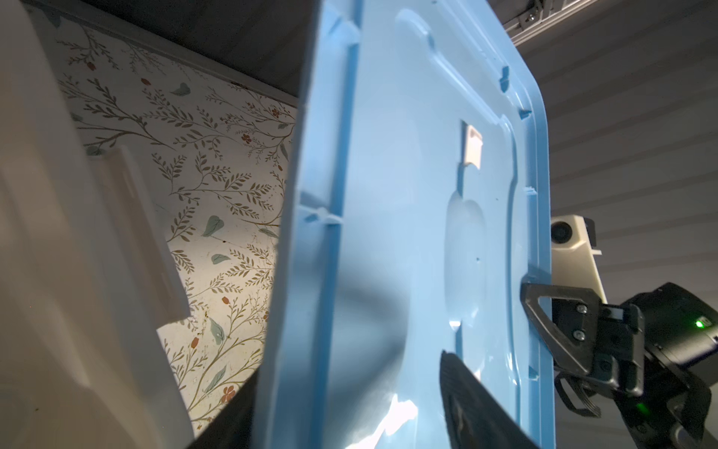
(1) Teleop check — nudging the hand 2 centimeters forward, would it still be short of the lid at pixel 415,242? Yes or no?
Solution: Yes.
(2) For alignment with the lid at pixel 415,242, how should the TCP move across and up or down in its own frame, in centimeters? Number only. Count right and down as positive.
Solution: 2.7, -2.9
